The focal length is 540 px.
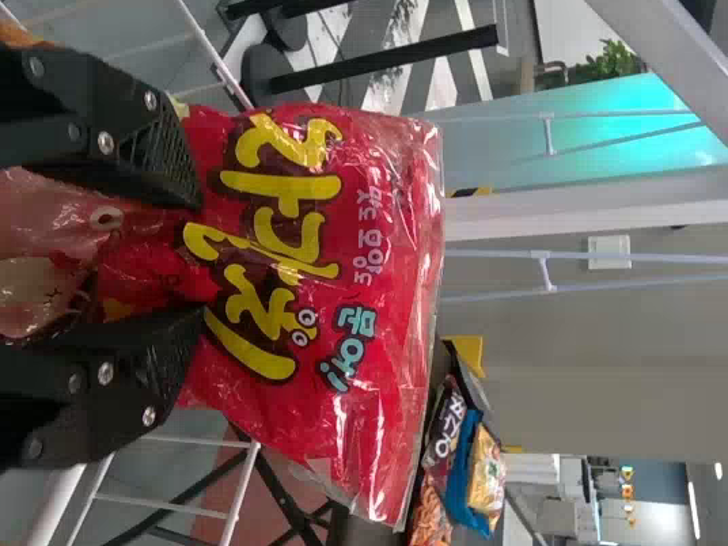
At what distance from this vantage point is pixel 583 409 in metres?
1.644

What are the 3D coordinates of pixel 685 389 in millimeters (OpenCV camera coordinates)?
(872, 317, 1419)

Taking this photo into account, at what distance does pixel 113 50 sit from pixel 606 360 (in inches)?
61.89

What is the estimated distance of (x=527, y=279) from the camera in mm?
1588

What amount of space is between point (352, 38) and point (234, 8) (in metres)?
1.090

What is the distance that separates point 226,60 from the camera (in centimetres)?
185.8

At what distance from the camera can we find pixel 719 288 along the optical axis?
1327mm

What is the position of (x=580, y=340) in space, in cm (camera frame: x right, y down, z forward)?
(59.3, 18.4, 144.6)

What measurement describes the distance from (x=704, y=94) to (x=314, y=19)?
2.547 metres

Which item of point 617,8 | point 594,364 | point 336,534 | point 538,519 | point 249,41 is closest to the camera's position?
point 617,8

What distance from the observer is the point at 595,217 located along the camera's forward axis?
8.98 inches

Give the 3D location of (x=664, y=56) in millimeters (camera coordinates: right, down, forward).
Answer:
(96, -69, 164)

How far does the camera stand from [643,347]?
1364 mm

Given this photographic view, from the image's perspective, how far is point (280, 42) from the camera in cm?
213.5

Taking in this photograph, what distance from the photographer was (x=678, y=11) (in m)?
0.154

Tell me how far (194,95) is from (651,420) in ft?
5.761

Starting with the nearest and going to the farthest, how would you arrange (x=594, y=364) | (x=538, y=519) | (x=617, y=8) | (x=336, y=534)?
(x=617, y=8), (x=336, y=534), (x=594, y=364), (x=538, y=519)

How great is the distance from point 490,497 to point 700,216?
1.207 meters

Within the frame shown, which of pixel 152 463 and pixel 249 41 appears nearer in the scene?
pixel 152 463

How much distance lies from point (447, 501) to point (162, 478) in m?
0.790

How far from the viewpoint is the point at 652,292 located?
55.16 inches

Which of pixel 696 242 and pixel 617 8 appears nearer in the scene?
pixel 617 8

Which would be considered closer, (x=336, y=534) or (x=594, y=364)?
(x=336, y=534)
